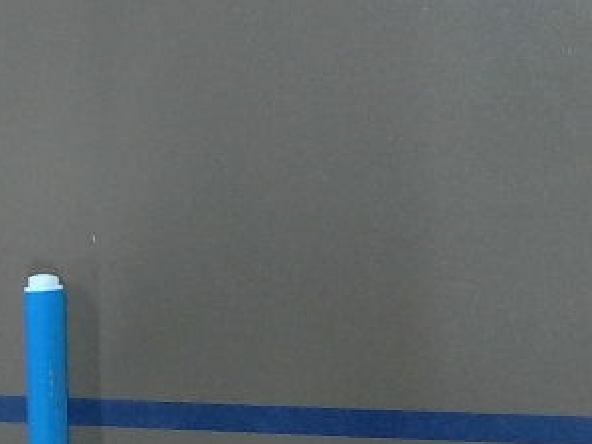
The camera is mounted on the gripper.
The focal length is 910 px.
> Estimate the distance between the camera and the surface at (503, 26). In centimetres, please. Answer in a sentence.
The distance between the camera and the surface at (503, 26) comes out to 33.8 centimeters.
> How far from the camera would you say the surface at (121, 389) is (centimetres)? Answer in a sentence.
The depth at the surface at (121, 389) is 35.5 centimeters.
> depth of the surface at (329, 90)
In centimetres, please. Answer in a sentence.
Seen from the camera, the surface at (329, 90) lies at a depth of 34.6 centimeters.
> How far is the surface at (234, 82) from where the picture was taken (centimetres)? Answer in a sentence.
From the viewpoint of this photo, the surface at (234, 82) is 35.2 centimeters away.
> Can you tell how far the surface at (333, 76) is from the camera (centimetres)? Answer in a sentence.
The range from the camera to the surface at (333, 76) is 34.6 centimeters.
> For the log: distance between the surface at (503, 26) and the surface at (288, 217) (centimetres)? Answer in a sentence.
As the crow flies, the surface at (503, 26) to the surface at (288, 217) is 10.8 centimeters.
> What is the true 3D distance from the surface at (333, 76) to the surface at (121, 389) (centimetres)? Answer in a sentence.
The real-world distance between the surface at (333, 76) and the surface at (121, 389) is approximately 14.4 centimeters.
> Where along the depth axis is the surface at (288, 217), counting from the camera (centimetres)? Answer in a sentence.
The distance between the lens and the surface at (288, 217) is 34.8 centimeters.
